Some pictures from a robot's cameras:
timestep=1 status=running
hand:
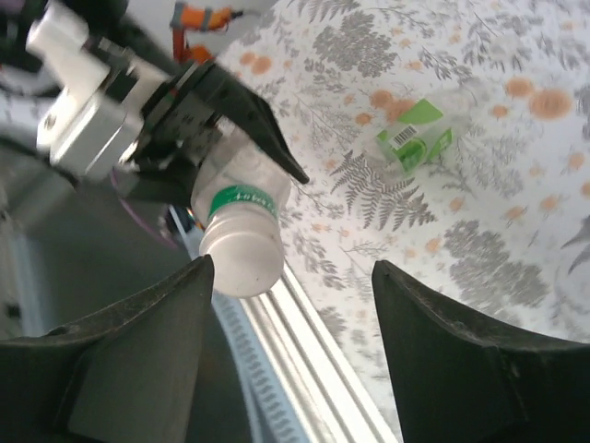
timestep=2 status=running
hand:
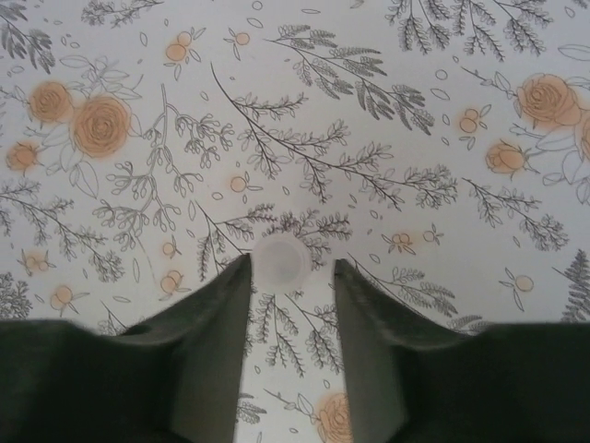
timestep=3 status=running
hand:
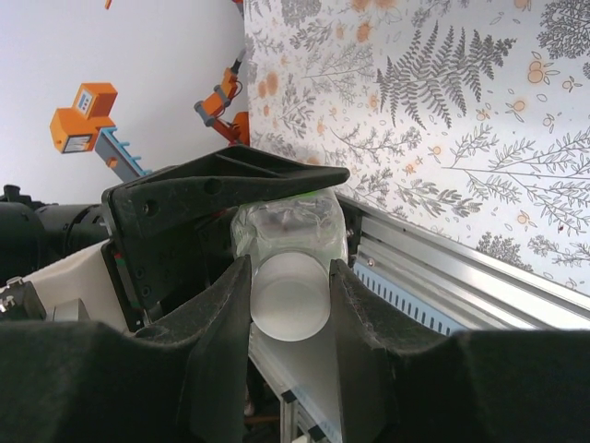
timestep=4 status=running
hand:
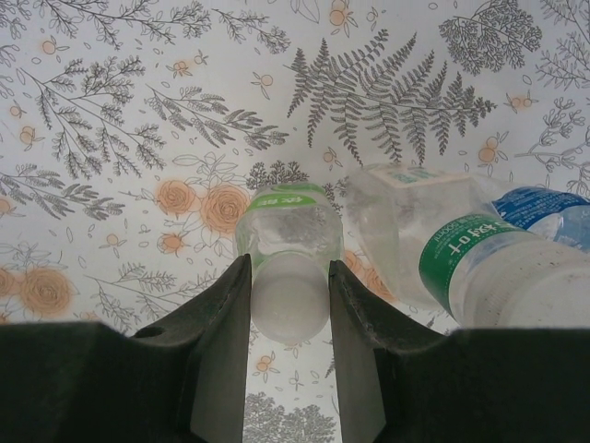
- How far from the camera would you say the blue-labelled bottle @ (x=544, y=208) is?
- 18.6 centimeters
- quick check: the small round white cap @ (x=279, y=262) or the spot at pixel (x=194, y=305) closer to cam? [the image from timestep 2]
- The spot at pixel (x=194, y=305)
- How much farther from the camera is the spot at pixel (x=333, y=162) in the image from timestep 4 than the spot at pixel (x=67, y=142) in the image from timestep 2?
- 5.9 centimeters
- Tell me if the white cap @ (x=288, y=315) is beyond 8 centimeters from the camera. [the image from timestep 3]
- Yep
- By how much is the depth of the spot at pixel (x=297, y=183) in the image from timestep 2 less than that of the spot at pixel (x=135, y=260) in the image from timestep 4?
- 9.7 centimeters
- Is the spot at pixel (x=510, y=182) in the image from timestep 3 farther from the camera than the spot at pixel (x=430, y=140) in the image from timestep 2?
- Yep
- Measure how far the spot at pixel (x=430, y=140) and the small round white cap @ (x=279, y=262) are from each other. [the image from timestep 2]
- 10.6 centimeters
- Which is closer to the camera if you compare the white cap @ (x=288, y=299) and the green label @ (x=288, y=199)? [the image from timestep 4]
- The white cap
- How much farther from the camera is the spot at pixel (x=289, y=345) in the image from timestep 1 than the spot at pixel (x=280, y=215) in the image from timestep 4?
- 29.7 centimeters
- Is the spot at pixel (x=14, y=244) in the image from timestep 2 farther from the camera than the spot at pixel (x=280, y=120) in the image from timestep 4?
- Nope
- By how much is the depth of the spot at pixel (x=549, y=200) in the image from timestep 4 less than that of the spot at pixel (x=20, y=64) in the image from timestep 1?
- 6.3 centimeters
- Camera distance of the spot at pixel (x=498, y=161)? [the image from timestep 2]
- 19.2 centimeters
